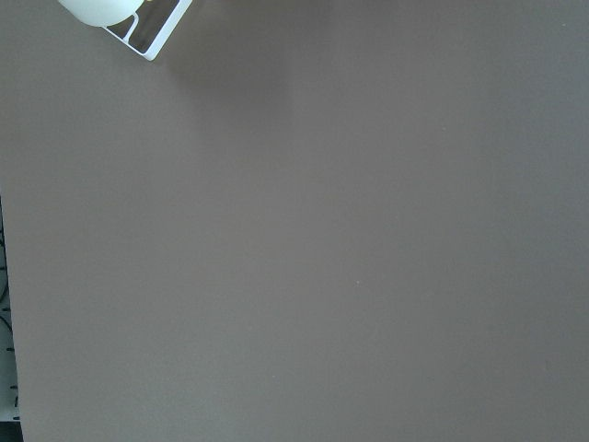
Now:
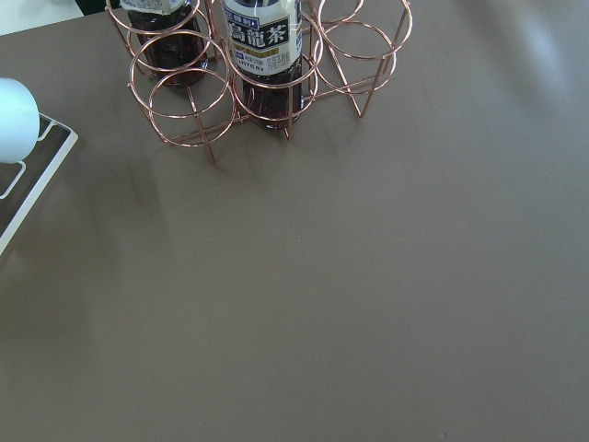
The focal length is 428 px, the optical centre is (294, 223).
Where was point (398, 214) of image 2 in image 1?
out of view
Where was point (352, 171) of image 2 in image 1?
out of view
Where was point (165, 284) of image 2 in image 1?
[381, 52]
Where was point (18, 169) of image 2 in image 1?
out of view
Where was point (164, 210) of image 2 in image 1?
out of view
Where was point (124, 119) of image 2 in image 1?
out of view
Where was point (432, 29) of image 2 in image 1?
out of view
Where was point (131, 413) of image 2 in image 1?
[323, 190]
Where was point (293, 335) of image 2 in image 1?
[528, 141]
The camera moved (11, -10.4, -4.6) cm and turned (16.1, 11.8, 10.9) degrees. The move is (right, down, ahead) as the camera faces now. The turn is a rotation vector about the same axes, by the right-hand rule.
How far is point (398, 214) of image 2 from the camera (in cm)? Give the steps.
Match in image 1: out of view, so can't triangulate
Estimated depth ≈ 46.7 cm
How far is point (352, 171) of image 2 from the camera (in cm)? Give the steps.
Match in image 1: out of view, so can't triangulate
Estimated depth ≈ 47.7 cm
